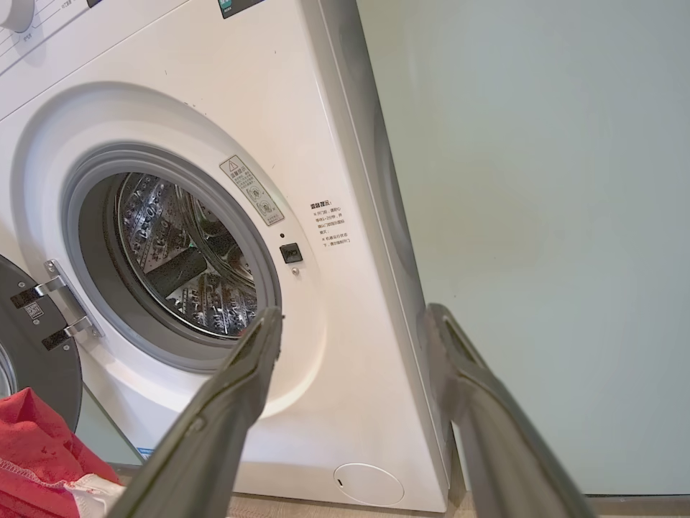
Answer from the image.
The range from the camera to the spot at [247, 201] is 38.4 centimetres.
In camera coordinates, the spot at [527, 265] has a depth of 32.8 centimetres.
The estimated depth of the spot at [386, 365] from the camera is 41.7 centimetres.
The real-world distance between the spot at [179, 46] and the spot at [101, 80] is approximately 10.3 centimetres.
